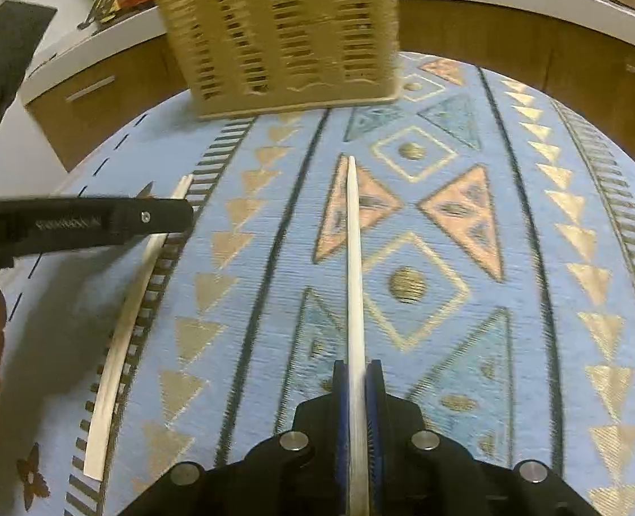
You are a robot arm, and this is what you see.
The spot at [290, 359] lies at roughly 13.9 centimetres from the camera.
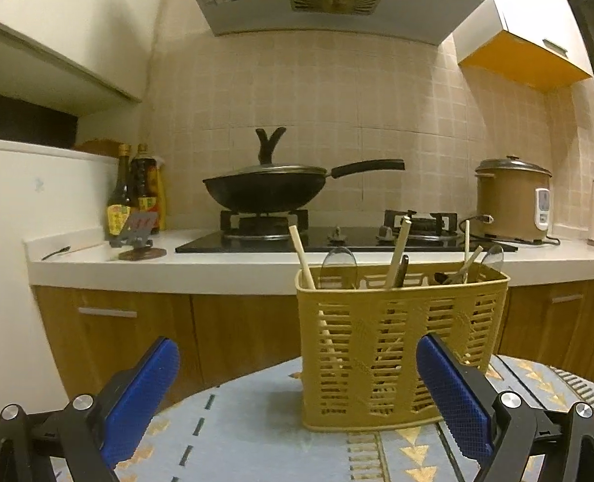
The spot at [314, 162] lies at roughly 100.2 centimetres from the camera.
